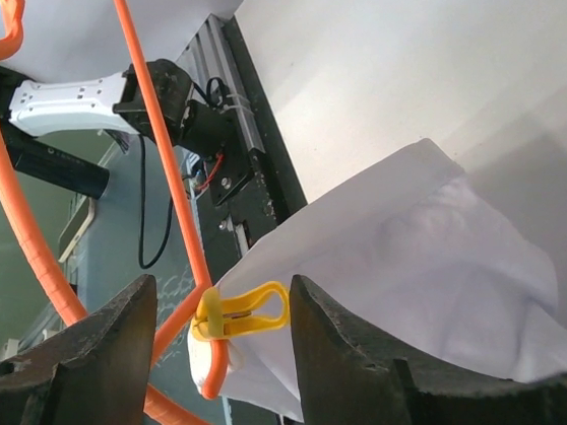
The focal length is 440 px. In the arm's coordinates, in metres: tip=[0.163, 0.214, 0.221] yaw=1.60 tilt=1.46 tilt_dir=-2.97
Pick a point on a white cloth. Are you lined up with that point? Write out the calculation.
White cloth: pixel (423, 263)
Spot straight below the gripper: (430, 340)
Gap right in the picture ≈ 0.016 m
Gap up in the picture ≈ 0.032 m
Picture right, in the arm's axes = (cos(yaw), sin(yaw)) = (cos(1.60), sin(1.60)) = (-0.029, 1.000)
Picture up, in the arm's axes = (-sin(yaw), cos(yaw)) = (-1.000, -0.029)
Move = gap right * picture right + gap up * picture up = 0.016 * (-0.029, 1.000) + 0.032 * (-1.000, -0.029) = (-0.032, 0.015) m
Target = tip + move = (0.163, 0.214) + (-0.032, 0.015) = (0.131, 0.229) m
Distance to move = sqrt((-0.032)^2 + 0.015^2) = 0.035 m
Lined up (within 0.02 m)? 0.035 >= 0.02, so no
